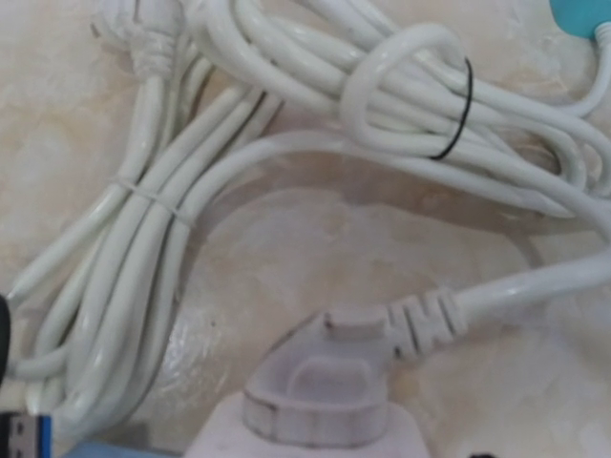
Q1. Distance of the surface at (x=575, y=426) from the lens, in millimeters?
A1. 168 mm

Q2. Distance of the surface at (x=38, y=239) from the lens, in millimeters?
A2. 165 mm

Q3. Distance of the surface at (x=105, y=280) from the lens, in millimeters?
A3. 141 mm

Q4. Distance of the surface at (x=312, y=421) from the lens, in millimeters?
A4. 92 mm

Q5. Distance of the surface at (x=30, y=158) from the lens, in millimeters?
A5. 174 mm

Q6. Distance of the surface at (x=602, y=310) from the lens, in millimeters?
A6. 184 mm

